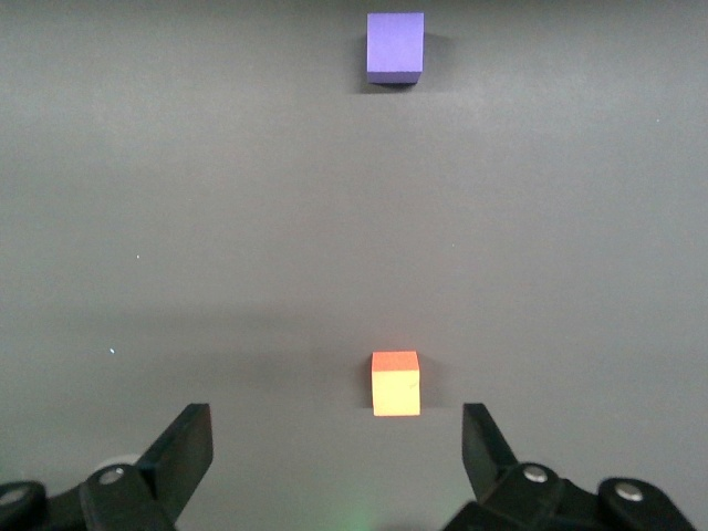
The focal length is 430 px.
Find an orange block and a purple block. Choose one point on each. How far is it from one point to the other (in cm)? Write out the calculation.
Orange block: pixel (395, 383), depth ~ 54.2 cm
Purple block: pixel (395, 47), depth ~ 46.4 cm
Difference in the image plane ~ 38.7 cm
Depth difference = 54.2 - 46.4 = 7.8 cm
Distance = sqrt(difference in the image plane**2 + depth difference**2) = sqrt(38.7**2 + 7.8**2) = 39.5 cm
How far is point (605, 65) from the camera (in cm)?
50.7
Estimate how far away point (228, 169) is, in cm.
56.0
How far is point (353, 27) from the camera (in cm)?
51.6
